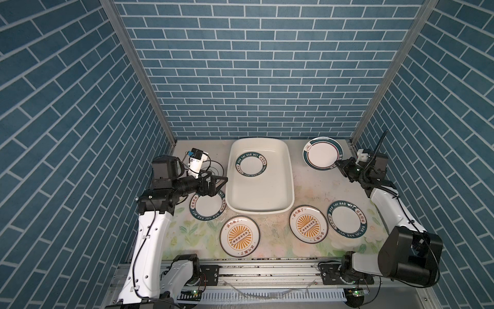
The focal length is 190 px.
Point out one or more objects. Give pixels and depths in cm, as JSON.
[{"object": "white plastic bin", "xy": [272, 192], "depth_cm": 99.4}]
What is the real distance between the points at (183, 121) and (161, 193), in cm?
76.5
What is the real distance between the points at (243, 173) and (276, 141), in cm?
27.2
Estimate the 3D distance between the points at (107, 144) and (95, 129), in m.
0.07
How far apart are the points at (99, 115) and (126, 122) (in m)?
0.15
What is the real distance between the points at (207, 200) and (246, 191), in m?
0.20
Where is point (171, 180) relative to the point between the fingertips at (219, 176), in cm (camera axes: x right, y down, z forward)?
-10.1, -0.7, -17.2
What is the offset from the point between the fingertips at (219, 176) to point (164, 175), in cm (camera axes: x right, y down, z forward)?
-11.6, -2.1, -17.7
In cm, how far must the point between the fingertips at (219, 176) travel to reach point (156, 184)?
22.4
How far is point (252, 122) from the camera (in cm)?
117.4
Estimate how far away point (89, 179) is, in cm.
64.3
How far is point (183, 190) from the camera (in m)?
0.57
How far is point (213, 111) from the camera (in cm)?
110.6
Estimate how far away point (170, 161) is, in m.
0.53
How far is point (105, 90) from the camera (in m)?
0.71
